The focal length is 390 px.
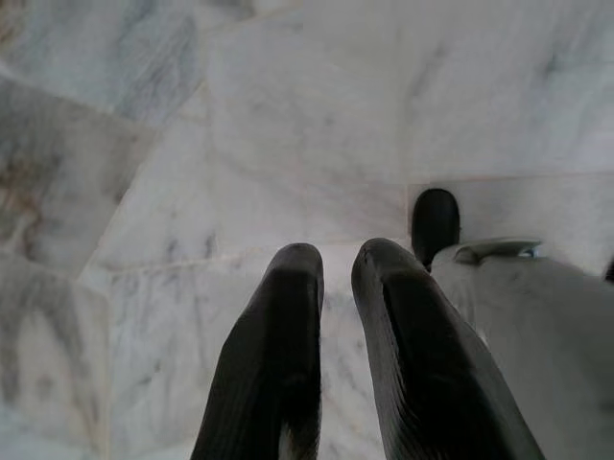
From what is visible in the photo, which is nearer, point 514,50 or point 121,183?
point 514,50

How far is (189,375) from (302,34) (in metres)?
0.645

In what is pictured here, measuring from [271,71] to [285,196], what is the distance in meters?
0.210

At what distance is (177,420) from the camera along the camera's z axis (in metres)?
0.770

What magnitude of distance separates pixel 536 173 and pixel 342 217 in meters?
0.310

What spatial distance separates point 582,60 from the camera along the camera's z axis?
1.917 ft

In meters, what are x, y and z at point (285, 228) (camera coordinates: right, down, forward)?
(-0.045, -0.002, 0.682)

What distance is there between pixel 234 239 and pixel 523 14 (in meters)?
0.577

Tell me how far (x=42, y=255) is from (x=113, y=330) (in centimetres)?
20.8

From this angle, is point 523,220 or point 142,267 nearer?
point 523,220

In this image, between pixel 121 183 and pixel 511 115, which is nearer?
pixel 511 115

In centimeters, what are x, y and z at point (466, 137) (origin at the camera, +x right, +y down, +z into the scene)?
(24.3, -14.5, 61.7)

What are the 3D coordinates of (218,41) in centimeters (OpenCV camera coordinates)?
(-15.7, -31.7, 65.9)

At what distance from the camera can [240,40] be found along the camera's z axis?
0.653m

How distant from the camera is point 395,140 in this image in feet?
2.080

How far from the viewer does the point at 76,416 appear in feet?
2.681

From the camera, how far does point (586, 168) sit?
60.0cm

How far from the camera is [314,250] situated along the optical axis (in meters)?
0.101

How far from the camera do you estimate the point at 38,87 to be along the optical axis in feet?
2.435

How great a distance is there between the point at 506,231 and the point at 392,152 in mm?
220

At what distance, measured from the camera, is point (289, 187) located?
2.208 feet
